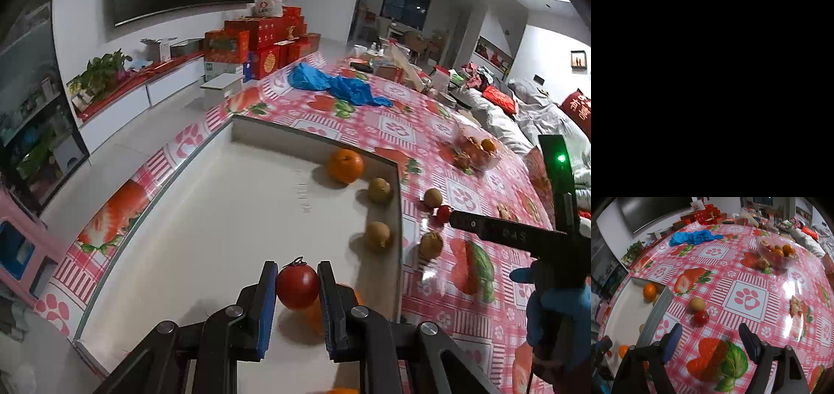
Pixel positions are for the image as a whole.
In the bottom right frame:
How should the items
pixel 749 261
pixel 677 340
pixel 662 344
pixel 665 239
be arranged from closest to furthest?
pixel 662 344 → pixel 677 340 → pixel 749 261 → pixel 665 239

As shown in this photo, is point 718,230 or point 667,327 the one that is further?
point 718,230

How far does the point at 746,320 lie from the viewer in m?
0.140

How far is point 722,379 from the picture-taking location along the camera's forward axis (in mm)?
100

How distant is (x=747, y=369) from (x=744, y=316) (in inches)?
3.46

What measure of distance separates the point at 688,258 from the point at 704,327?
0.681 ft

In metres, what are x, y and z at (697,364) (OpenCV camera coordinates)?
(-0.019, 0.097, 0.118)

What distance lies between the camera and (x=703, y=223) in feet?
4.809

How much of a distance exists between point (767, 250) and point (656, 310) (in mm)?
261

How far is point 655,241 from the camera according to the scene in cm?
120.3

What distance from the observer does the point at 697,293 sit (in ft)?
0.600

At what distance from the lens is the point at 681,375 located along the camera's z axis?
4.31 inches

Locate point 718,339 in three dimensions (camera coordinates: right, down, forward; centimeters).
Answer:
(1.3, 6.0, 13.3)

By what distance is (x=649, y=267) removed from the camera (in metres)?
0.282

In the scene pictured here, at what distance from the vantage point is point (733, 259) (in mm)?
218

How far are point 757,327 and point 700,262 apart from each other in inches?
8.06

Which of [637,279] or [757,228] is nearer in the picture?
[637,279]
